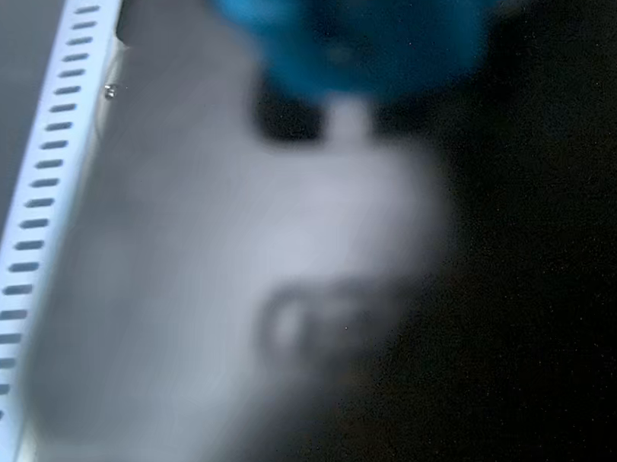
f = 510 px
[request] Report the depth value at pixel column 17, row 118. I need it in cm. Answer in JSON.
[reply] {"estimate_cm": 35.1}
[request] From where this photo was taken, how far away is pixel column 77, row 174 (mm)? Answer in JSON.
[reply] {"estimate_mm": 323}
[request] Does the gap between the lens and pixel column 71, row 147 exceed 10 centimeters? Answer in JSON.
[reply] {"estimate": true}
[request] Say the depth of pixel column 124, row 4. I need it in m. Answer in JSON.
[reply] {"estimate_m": 0.341}
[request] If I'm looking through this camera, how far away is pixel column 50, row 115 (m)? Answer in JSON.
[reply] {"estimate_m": 0.342}
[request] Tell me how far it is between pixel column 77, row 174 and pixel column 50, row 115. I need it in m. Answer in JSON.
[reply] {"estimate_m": 0.045}
